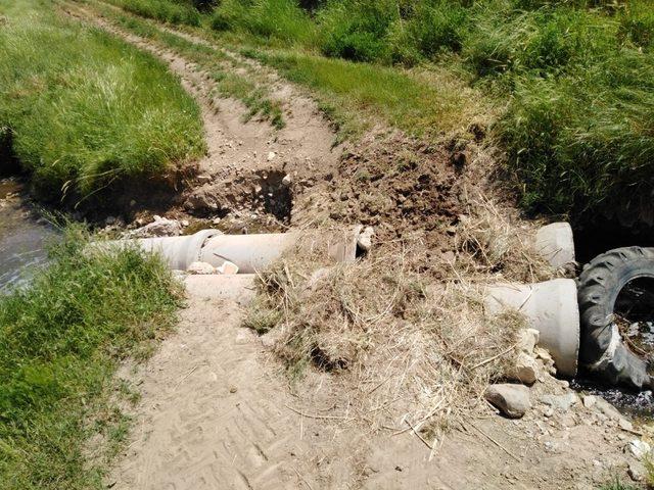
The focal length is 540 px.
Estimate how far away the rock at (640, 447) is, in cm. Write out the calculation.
Edge pixels: (628, 448), (653, 448)
Real span ≈ 18.5 cm
Span in pixels = 653 - 628 = 25 px
Depth = focal length · real span / span in pixels = 540 · 18.5 / 25 = 399.6 cm
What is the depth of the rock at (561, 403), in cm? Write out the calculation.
Edge pixels: (541, 402), (578, 398)
Real span ≈ 30.1 cm
Span in pixels = √((578 - 541)² + (402 - 398)²) = 37 px
Depth = focal length · real span / span in pixels = 540 · 30.1 / 37 = 439.3 cm
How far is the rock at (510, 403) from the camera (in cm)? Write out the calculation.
Edge pixels: (485, 398), (531, 398)
Real span ≈ 36.3 cm
Span in pixels = 531 - 485 = 46 px
Depth = focal length · real span / span in pixels = 540 · 36.3 / 46 = 426.1 cm
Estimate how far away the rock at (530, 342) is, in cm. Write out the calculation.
Edge pixels: (530, 328), (530, 354)
Real span ≈ 22.8 cm
Span in pixels = 354 - 328 = 26 px
Depth = focal length · real span / span in pixels = 540 · 22.8 / 26 = 473.5 cm
